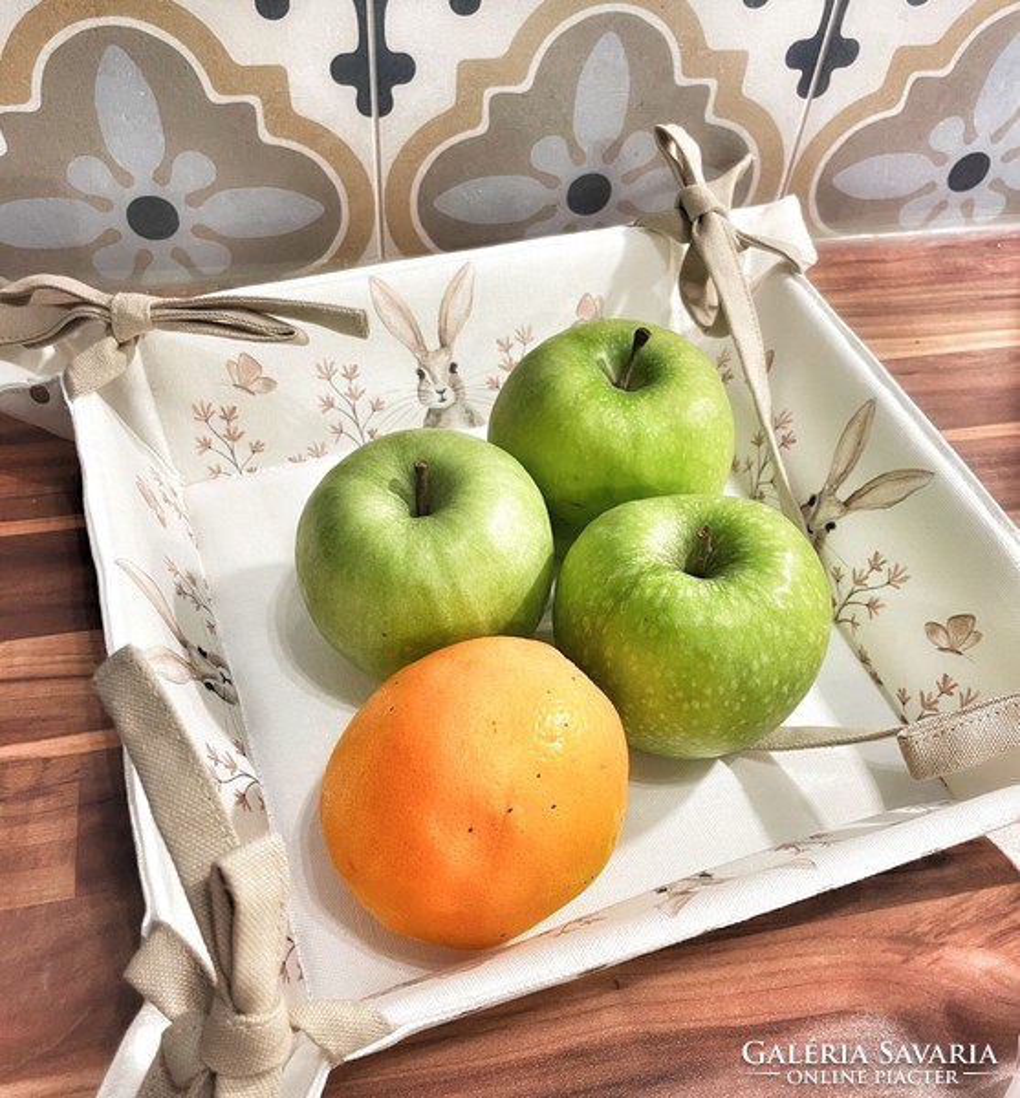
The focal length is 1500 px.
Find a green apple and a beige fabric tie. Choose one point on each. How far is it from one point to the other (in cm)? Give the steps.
Green apple: pixel (696, 621), depth ≈ 39.9 cm
Beige fabric tie: pixel (227, 917), depth ≈ 32.2 cm
Gap in the image plane ≈ 12.5 cm
Depth gap = 39.9 − 32.2 = 7.7 cm
Distance = √(gap in the image plane² + depth gap²) = √(12.5² + 7.7²) = 14.7 cm
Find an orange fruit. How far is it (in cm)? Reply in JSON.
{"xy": [477, 791], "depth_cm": 36.9}
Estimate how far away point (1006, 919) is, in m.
0.381
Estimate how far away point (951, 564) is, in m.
0.442
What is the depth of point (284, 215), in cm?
51.2
